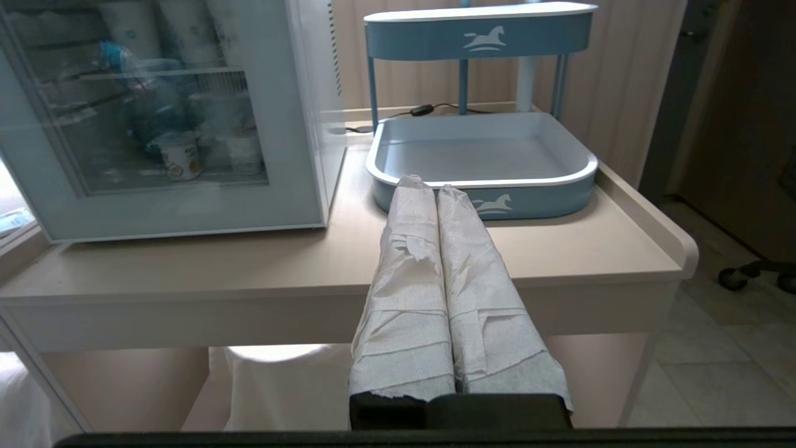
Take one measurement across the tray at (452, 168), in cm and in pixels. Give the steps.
True size ≈ 32.9 cm
Endpoints: (369, 172), (597, 162)
Apparent size = √((597 - 369)² + (172 - 162)²) = 228 px
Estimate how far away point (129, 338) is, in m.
0.513
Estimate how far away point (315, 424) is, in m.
0.735
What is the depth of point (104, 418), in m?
0.649
